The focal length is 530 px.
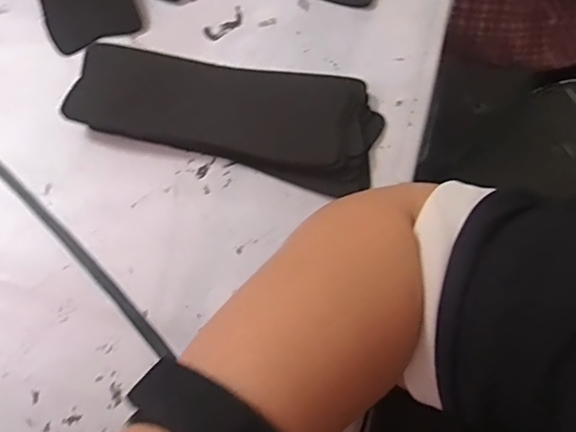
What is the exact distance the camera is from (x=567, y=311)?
22.7 centimetres

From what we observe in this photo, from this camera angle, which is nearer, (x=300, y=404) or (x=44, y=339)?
(x=300, y=404)

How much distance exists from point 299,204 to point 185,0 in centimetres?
20.7

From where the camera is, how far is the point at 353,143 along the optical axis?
36.4 centimetres

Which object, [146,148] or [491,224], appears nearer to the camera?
[491,224]

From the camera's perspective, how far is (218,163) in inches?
14.83

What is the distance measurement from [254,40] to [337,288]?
0.256 meters

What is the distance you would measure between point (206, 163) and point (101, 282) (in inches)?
4.11

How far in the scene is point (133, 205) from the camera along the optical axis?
366 millimetres

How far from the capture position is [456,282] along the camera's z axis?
244 mm

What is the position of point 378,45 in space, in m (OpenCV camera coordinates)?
(0.073, -0.137, 0.419)

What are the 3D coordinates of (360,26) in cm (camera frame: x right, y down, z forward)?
(5.9, -15.4, 42.5)

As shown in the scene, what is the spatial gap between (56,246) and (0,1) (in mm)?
221

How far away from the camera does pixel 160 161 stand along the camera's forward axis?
37.7 centimetres

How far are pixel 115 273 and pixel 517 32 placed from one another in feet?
2.006

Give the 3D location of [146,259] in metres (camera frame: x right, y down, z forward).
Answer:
(-0.091, 0.028, 0.351)

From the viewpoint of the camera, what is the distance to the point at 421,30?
42.5 centimetres

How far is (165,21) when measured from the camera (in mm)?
427

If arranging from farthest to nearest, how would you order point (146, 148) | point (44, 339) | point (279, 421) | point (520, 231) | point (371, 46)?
point (371, 46) → point (146, 148) → point (44, 339) → point (520, 231) → point (279, 421)

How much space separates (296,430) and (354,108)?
24.2cm

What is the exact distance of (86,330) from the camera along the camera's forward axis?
33.5 centimetres

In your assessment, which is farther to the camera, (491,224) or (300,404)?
(491,224)

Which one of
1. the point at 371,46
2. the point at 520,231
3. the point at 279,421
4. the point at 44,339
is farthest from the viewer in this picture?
the point at 371,46
